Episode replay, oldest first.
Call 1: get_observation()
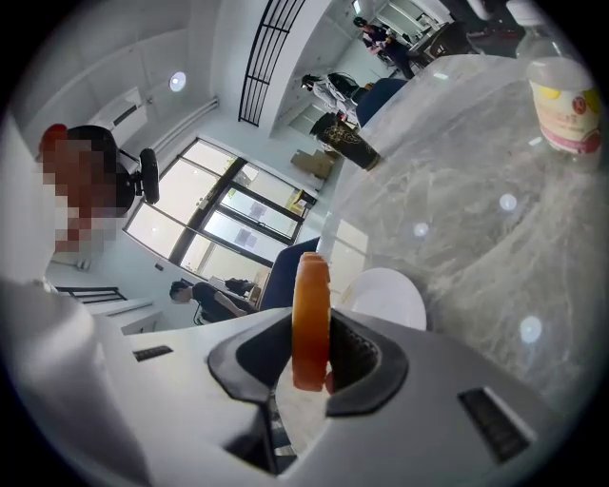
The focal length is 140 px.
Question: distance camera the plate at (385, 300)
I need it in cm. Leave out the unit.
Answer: 16

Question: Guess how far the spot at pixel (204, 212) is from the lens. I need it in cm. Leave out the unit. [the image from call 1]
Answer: 310

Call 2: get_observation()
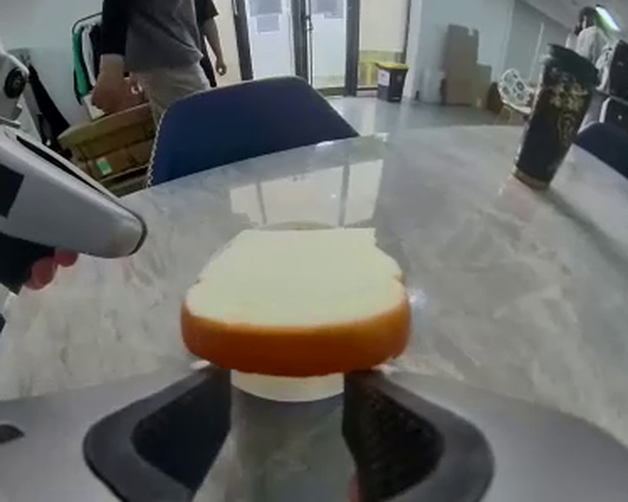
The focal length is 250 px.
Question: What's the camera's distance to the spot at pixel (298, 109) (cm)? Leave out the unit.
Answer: 39

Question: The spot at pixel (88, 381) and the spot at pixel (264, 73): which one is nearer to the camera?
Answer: spot at pixel (88, 381)

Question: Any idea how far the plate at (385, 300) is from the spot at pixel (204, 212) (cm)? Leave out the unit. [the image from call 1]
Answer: 407

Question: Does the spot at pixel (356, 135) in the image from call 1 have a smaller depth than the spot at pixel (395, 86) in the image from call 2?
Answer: yes

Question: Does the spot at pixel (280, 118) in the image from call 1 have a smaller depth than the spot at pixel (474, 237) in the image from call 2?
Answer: no

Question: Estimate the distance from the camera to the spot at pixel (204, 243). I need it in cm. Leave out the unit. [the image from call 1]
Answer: 299

